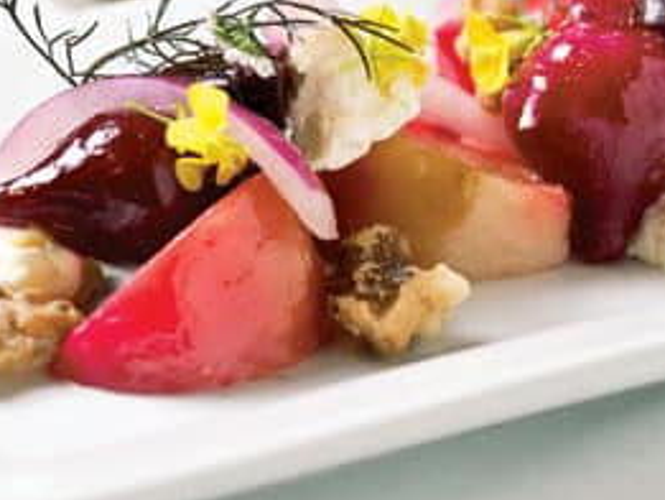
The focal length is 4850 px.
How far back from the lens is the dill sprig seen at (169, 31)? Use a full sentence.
The photo places the dill sprig seen at (169, 31) at a depth of 25.0 inches.
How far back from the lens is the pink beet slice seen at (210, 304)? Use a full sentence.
The photo places the pink beet slice seen at (210, 304) at a depth of 23.4 inches.
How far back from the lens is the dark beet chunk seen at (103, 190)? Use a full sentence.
The photo places the dark beet chunk seen at (103, 190) at a depth of 24.2 inches.
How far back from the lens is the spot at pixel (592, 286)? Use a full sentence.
The photo places the spot at pixel (592, 286) at a depth of 24.8 inches.
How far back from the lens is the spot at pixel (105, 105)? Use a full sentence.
The photo places the spot at pixel (105, 105) at a depth of 24.5 inches.
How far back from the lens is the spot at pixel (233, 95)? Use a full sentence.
The photo places the spot at pixel (233, 95) at a depth of 24.4 inches.
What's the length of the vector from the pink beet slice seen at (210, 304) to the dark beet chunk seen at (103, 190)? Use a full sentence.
The estimated distance from the dark beet chunk seen at (103, 190) to the pink beet slice seen at (210, 304) is 1.1 inches.
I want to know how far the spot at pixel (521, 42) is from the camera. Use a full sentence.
The distance from the camera to the spot at pixel (521, 42) comes out to 25.8 inches.
